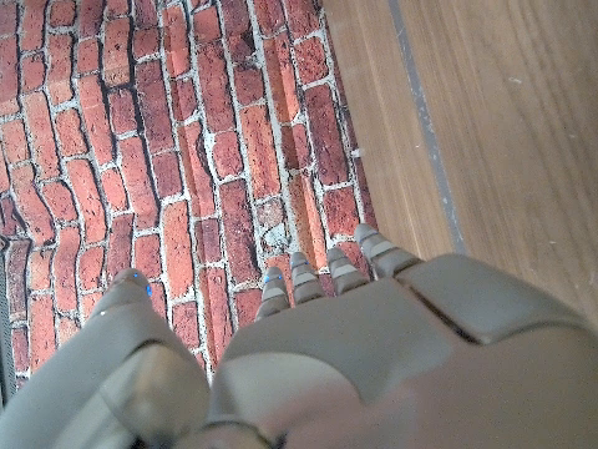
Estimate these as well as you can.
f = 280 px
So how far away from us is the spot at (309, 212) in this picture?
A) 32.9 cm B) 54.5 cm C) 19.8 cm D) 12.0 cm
B
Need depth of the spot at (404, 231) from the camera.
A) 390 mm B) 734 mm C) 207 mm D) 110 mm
A
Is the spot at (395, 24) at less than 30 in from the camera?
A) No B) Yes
B
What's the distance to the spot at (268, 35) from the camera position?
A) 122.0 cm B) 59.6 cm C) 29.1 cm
B
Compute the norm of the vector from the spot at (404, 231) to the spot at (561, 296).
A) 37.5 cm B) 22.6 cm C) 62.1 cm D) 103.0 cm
B
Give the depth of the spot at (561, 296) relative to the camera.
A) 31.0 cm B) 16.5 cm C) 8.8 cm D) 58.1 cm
B
